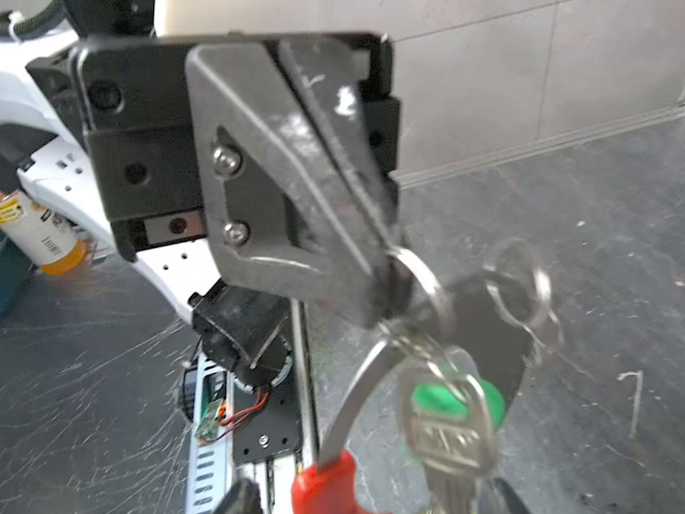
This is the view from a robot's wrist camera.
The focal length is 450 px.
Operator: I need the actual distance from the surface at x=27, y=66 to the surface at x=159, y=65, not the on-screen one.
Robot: 228 millimetres
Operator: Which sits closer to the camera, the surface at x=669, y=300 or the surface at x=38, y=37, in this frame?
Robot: the surface at x=38, y=37
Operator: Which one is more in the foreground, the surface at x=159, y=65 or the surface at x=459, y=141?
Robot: the surface at x=159, y=65
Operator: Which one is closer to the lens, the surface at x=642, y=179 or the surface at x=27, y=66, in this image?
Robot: the surface at x=27, y=66
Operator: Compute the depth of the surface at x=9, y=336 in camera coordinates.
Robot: 644 millimetres
